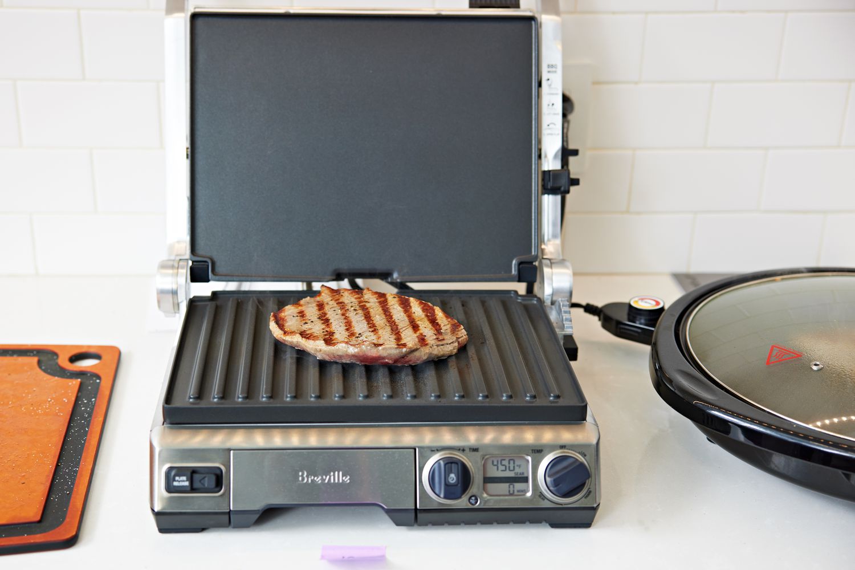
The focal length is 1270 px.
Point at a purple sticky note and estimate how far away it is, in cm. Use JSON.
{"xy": [352, 553], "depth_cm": 97.4}
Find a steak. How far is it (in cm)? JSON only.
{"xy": [367, 328], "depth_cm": 106.3}
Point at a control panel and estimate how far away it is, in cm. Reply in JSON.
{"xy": [377, 473], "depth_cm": 97.3}
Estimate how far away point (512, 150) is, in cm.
121.2
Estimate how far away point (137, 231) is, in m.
1.442
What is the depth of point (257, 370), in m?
1.028
